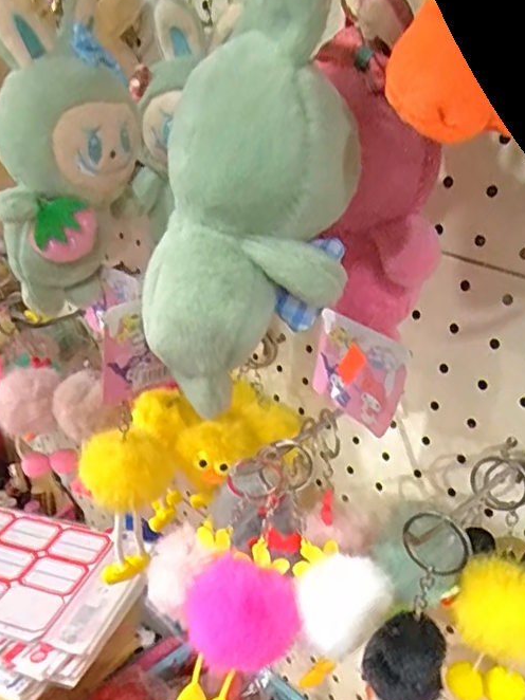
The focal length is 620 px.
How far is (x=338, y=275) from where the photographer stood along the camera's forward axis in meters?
0.226

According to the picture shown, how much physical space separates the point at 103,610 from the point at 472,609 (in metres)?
0.289

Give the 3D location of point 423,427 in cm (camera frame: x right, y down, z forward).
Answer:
(9.9, 4.8, 37.5)

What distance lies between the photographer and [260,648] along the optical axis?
29.3 centimetres

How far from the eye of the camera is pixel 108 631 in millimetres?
455

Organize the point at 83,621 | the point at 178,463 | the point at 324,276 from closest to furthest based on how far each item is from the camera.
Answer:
the point at 324,276
the point at 178,463
the point at 83,621

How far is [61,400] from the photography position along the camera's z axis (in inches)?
17.97

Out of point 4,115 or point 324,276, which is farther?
point 4,115

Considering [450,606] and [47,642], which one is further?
[47,642]

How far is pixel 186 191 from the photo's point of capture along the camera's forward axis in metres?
0.235

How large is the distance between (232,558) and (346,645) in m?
0.073

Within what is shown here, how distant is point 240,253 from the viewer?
22.9cm

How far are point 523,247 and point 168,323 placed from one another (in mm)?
188

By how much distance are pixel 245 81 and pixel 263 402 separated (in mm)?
263

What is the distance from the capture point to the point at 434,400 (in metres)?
0.367

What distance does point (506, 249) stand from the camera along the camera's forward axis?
1.052 ft

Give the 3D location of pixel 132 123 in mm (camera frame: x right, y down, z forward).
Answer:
(-69, -121, 344)

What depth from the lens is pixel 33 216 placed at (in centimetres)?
32.4

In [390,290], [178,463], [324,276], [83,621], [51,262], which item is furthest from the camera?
[83,621]

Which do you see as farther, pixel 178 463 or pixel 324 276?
pixel 178 463

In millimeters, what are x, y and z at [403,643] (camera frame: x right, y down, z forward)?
(64, 132, 266)

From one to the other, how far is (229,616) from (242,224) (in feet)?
0.616

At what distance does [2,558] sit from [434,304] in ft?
1.343
